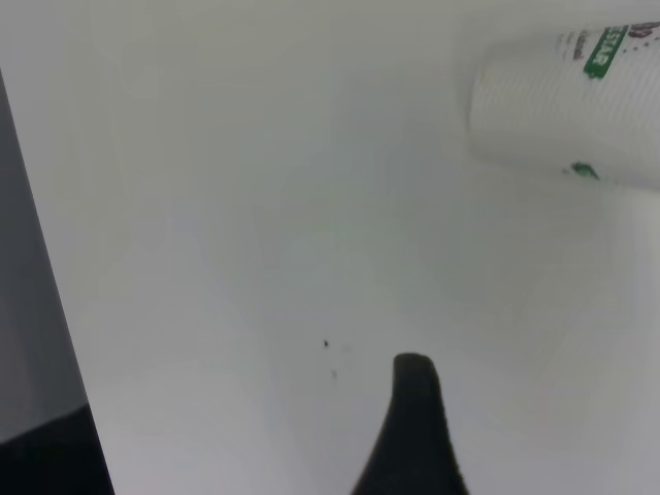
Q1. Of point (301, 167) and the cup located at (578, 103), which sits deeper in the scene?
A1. point (301, 167)

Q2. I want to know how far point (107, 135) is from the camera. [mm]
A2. 490 mm

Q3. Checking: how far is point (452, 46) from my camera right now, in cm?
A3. 39.3 cm

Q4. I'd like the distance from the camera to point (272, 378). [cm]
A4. 45.5 cm

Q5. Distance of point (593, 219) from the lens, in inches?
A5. 14.6 in

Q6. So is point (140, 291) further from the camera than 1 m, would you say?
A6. no

